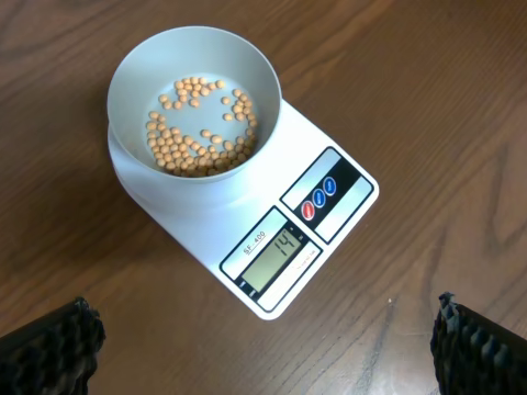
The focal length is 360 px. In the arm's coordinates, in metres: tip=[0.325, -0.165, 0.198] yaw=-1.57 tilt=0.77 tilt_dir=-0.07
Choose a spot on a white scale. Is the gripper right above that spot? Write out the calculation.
White scale: at (298, 143)
Going straight down, the gripper lands at: (249, 314)
Error right in the picture ≈ 0.038 m
Error up in the picture ≈ 0.142 m
Picture right, in the arm's axes = (cos(yaw), sin(yaw)) = (cos(-1.57), sin(-1.57)) = (0.001, -1.000)
Picture up, in the arm's axes = (-sin(yaw), cos(yaw)) = (1.000, 0.001)
Move = error right * picture right + error up * picture up = 0.038 * (0.001, -1.000) + 0.142 * (1.000, 0.001) = (0.142, -0.038) m
Goal = tip + move = (0.325, -0.165) + (0.142, -0.038) = (0.467, -0.203) m
Distance to move = sqrt(0.142^2 + (-0.038)^2) = 0.147 m
Lined up (within 0.02 m)? 0.147 >= 0.02, so no
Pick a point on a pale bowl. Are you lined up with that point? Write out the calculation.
Pale bowl: at (134, 76)
Going straight down, the gripper lands at: (249, 314)
Error right in the picture ≈ -0.090 m
Error up in the picture ≈ 0.166 m
Picture right, in the arm's axes = (cos(yaw), sin(yaw)) = (cos(-1.57), sin(-1.57)) = (0.001, -1.000)
Picture up, in the arm's axes = (-sin(yaw), cos(yaw)) = (1.000, 0.001)
Move = error right * picture right + error up * picture up = -0.090 * (0.001, -1.000) + 0.166 * (1.000, 0.001) = (0.166, 0.090) m
Goal = tip + move = (0.325, -0.165) + (0.166, 0.090) = (0.491, -0.075) m
Distance to move = sqrt(0.166^2 + 0.090^2) = 0.189 m
Lined up (within 0.02 m)? 0.189 >= 0.02, so no
